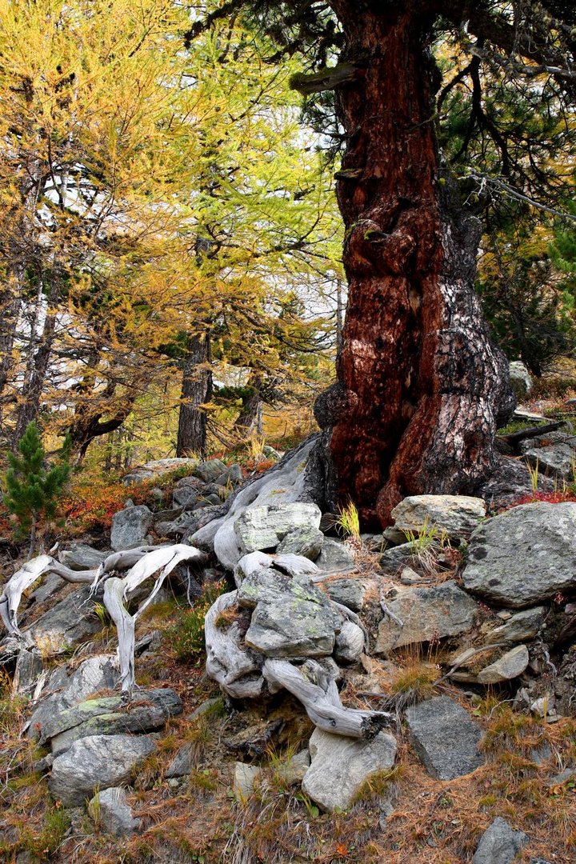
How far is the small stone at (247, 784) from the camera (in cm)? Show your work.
Opposite edges: (244, 763), (244, 802)
True size ≈ 24.7 cm
Size in pixels = 802 - 763 = 39 px
Focal length ≈ 570 px
Depth = focal length × true size / size in pixels = 570 × 24.7 / 39 = 361.0 cm
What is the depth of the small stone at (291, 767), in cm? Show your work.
Opposite edges: (277, 775), (309, 754)
True size ≈ 24.0 cm
Size in pixels = √((309 - 277)² + (775 - 754)²) = 38 px
Depth = focal length × true size / size in pixels = 570 × 24.0 / 38 = 360.0 cm
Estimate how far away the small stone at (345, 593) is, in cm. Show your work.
Opposite edges: (326, 592), (365, 592)
True size ≈ 31.6 cm
Size in pixels = 365 - 326 = 39 px
Depth = focal length × true size / size in pixels = 570 × 31.6 / 39 = 461.8 cm
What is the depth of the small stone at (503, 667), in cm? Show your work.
Opposite edges: (478, 682), (528, 651)
True size ≈ 38.1 cm
Size in pixels = √((528 - 478)² + (682 - 651)²) = 59 px
Depth = focal length × true size / size in pixels = 570 × 38.1 / 59 = 368.1 cm
